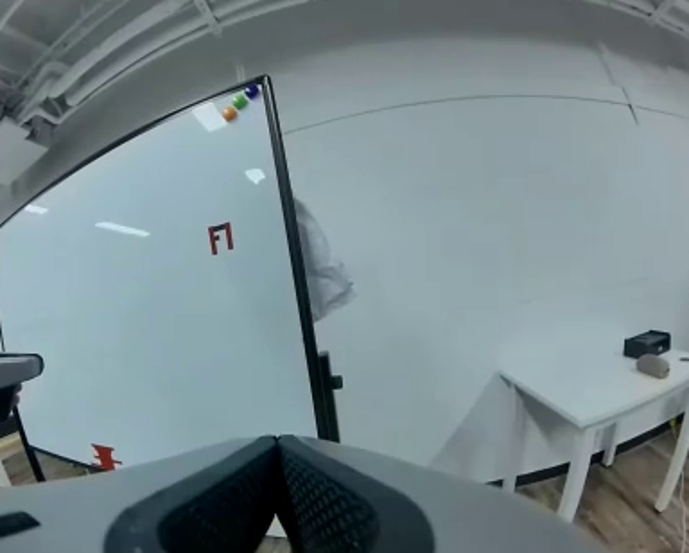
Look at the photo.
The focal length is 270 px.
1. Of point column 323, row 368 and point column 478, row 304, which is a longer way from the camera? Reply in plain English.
Point column 478, row 304 sits farther back.
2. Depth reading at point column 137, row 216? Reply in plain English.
It's about 49.1 centimetres away.
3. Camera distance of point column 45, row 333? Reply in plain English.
It's about 48.2 centimetres away.
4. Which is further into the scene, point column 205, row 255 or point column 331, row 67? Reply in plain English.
I think point column 331, row 67.
